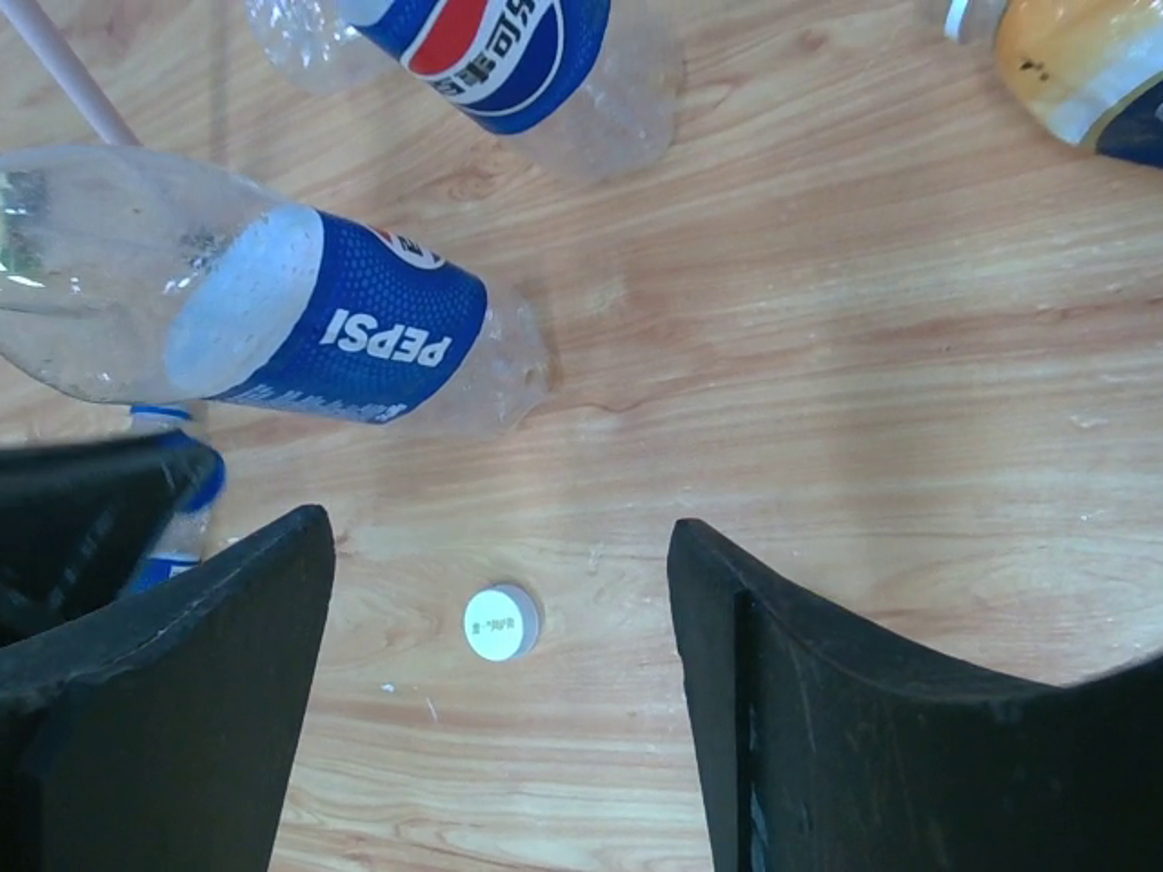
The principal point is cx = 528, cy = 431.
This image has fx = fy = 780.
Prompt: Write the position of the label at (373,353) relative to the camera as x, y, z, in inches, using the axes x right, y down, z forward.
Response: (-1.8, -0.9, 9.2)

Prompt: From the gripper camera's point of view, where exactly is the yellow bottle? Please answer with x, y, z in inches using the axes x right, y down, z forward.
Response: (6.0, -3.3, 7.3)

